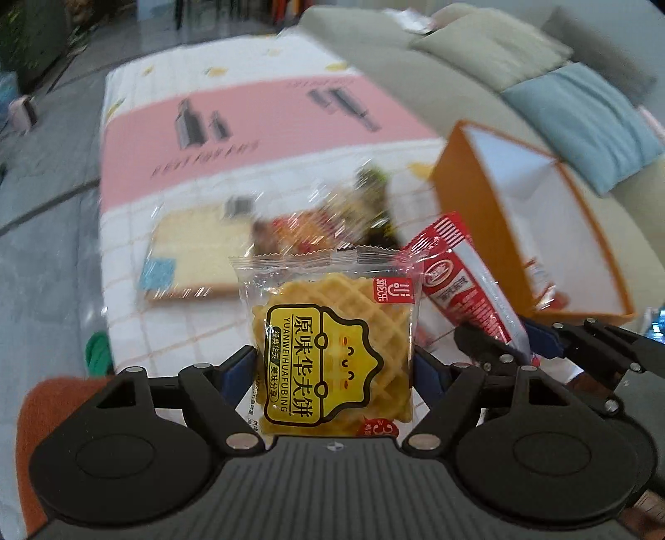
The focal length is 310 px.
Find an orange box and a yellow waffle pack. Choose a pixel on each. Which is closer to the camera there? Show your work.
Orange box: at (518, 201), depth ≈ 46.5 cm
Yellow waffle pack: at (333, 319), depth ≈ 12.8 cm
Comparison: 12.8 < 46.5
Closer: yellow waffle pack
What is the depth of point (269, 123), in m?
0.46
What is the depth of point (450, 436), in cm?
6.1
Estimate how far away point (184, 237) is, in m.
0.29
